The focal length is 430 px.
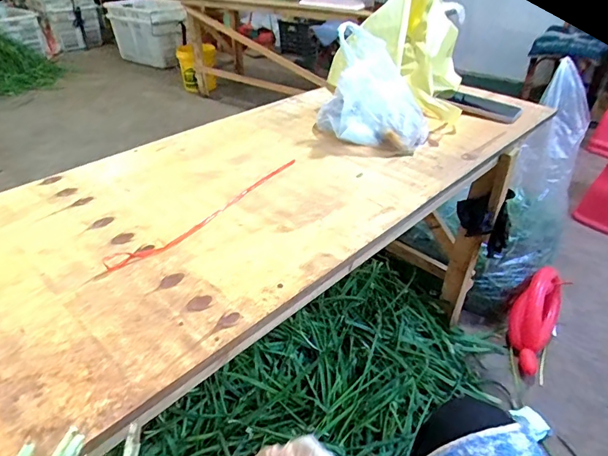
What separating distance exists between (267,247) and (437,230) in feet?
2.30

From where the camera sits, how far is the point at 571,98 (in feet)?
3.39

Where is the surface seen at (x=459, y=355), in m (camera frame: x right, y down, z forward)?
(0.400, 0.328, 1.100)

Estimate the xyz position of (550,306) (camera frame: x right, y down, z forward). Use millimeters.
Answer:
(639, 203, 1114)

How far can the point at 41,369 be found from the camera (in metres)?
0.38

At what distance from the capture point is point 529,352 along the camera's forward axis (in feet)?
3.44

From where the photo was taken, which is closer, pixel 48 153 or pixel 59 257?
pixel 59 257

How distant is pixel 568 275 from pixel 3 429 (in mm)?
1488

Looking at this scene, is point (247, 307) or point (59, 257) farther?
point (59, 257)

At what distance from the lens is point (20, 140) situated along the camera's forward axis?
212.7 centimetres

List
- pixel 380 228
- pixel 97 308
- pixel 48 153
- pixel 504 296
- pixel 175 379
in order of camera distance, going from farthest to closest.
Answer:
1. pixel 48 153
2. pixel 504 296
3. pixel 380 228
4. pixel 97 308
5. pixel 175 379

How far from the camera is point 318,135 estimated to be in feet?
2.58

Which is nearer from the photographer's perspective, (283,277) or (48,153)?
(283,277)

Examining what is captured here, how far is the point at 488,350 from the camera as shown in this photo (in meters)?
1.12

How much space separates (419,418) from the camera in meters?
0.95

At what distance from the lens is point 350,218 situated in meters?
0.56

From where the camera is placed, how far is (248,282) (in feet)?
1.52

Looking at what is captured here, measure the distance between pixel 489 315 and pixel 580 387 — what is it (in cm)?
26.2

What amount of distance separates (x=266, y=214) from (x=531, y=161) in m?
0.75

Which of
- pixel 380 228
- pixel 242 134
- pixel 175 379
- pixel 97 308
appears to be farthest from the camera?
pixel 242 134

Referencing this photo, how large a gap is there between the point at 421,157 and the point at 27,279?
0.58 metres

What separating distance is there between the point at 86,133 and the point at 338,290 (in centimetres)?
173.2

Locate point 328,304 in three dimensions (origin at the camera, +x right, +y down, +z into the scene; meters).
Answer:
(0.059, 0.186, 1.038)
